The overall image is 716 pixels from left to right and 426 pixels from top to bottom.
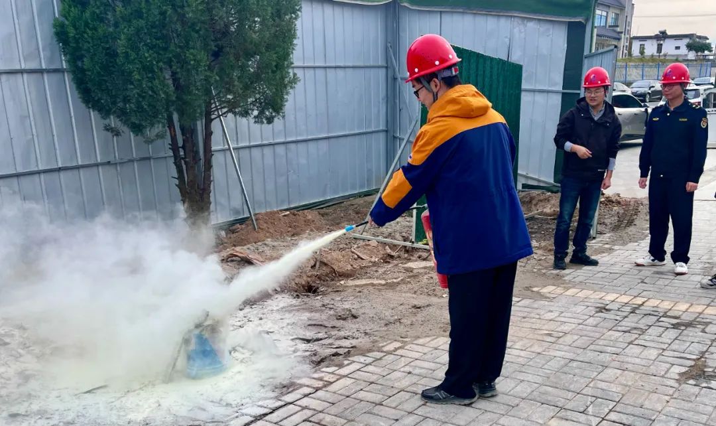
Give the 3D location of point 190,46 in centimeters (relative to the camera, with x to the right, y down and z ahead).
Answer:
(-200, -199, 671)

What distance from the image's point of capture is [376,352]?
4309 mm

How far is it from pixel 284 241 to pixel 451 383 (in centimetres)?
462

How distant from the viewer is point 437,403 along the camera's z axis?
349cm

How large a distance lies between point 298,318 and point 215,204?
4589 millimetres

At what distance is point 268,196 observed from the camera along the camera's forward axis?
1004cm

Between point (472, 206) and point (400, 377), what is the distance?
4.55 feet

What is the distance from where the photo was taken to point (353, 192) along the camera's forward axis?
11.8 metres

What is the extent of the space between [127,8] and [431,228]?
4.93 m

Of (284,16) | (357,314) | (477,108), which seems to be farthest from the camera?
(284,16)

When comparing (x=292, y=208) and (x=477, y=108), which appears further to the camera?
(x=292, y=208)

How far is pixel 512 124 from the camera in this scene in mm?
8562

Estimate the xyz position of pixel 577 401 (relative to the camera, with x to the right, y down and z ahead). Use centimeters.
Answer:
(136, 116, 346)

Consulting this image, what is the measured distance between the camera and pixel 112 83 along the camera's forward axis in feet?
22.1

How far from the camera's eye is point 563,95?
31.5ft

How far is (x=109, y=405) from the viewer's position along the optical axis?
3.55m

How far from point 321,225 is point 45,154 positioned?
415cm

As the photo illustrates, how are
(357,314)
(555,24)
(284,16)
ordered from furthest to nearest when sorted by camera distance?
(555,24)
(284,16)
(357,314)

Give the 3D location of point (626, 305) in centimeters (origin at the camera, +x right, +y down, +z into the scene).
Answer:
(245, 84, 512)

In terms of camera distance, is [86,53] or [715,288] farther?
[86,53]

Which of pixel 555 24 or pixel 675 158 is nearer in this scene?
pixel 675 158

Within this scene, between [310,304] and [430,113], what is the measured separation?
2.68 metres

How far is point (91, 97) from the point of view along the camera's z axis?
7051 mm
